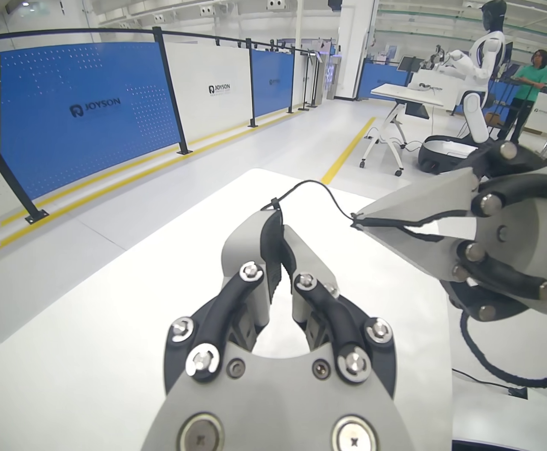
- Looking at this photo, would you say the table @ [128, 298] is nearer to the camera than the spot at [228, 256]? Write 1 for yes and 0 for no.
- 0
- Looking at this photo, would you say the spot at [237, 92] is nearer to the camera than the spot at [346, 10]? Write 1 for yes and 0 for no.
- 1
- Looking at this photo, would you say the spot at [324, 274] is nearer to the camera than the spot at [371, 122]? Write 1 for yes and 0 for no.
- 1
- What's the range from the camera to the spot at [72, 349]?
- Maybe 0.274m.
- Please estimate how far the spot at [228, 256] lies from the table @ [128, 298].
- Close to 0.366m.
